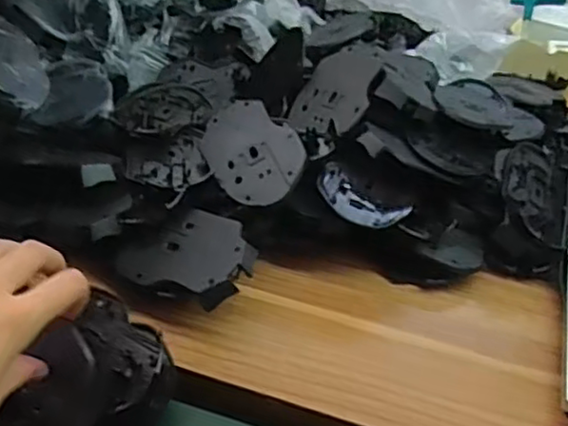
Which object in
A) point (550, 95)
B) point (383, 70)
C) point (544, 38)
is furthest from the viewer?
point (544, 38)

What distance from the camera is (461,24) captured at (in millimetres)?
1032

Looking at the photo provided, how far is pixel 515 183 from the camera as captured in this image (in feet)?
1.867

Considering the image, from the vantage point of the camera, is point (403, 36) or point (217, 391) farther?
point (403, 36)

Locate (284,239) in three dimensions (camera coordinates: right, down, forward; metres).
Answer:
(0.000, 0.021, 0.530)

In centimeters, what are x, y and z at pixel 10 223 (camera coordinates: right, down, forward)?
(-20.5, 0.8, 49.6)

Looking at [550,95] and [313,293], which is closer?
[313,293]

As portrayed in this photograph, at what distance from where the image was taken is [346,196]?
53.2 cm

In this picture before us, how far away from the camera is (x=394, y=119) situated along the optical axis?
580 millimetres

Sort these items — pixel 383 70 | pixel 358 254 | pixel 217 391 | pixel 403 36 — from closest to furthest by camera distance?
pixel 217 391 < pixel 358 254 < pixel 383 70 < pixel 403 36

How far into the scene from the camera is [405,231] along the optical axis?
0.516 meters

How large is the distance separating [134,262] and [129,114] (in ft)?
0.610

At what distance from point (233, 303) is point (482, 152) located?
25.7 centimetres

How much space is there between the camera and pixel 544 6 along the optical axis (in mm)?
964

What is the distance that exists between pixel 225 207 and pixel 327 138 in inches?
4.20

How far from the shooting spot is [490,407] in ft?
1.531

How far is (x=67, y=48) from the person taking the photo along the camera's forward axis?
26.92 inches

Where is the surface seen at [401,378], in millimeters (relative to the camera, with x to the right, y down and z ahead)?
(84, 119, 481)

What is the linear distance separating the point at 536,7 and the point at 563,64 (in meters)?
0.134

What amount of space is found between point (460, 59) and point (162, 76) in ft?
1.066

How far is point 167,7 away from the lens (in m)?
0.792

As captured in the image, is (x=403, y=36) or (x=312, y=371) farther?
(x=403, y=36)

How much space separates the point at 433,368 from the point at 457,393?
0.078 ft
